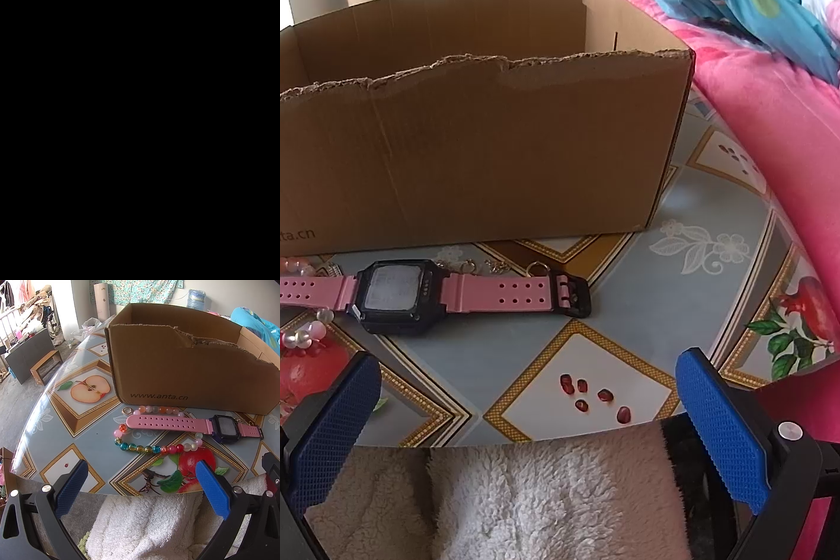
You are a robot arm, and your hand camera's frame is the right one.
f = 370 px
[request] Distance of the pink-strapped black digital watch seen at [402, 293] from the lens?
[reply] 17 centimeters.
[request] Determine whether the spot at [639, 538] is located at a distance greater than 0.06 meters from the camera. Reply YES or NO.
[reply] YES.
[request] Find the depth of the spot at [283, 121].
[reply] 11 centimeters.
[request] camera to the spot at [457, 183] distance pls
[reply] 16 centimeters.
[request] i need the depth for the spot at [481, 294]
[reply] 18 centimeters.
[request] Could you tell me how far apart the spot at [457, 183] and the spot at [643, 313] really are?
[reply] 11 centimeters.
